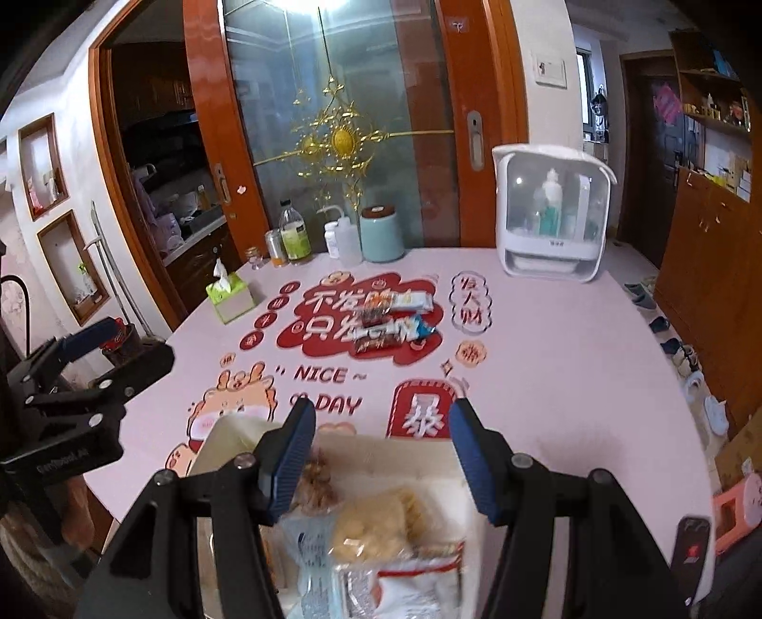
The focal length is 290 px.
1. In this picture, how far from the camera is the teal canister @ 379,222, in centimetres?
I'd estimate 67.8 cm.
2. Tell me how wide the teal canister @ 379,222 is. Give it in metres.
That'd be about 0.104 m.
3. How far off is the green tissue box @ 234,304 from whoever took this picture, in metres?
0.628 m from the camera.
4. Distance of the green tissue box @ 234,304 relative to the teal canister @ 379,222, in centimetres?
It's about 40.3 cm.
